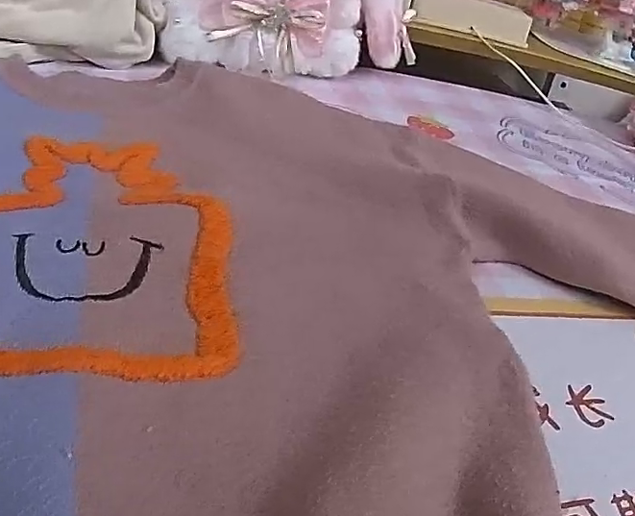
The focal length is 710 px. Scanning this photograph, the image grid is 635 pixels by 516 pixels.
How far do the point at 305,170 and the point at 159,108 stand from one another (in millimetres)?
103

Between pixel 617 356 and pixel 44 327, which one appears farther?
pixel 617 356

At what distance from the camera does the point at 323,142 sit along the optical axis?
447 mm

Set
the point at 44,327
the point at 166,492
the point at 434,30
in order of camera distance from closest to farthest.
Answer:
the point at 166,492, the point at 44,327, the point at 434,30

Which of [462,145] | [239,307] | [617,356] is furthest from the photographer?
[462,145]

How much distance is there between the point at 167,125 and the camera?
422mm

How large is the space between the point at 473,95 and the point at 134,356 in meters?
0.46

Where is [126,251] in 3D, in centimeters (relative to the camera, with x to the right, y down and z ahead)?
(-8.7, -0.4, 32.1)

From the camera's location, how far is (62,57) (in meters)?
0.49

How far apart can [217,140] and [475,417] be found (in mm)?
226

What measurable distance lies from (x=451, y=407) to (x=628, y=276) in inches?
7.31

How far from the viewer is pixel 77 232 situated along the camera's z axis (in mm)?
324

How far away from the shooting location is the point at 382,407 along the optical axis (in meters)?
0.28

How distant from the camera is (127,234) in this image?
32.9cm

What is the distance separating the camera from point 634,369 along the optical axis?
35.9 centimetres

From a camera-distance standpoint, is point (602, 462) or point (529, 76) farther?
point (529, 76)

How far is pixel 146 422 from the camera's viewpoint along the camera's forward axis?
9.61 inches

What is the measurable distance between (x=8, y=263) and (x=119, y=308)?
0.189 ft

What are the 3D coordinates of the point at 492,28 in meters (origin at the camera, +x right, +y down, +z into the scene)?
(0.171, -0.225, 0.660)

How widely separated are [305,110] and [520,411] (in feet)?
0.85

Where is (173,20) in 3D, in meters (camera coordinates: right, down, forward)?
(-0.102, -0.178, 0.506)

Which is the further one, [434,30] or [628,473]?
[434,30]

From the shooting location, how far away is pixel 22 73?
17.25 inches
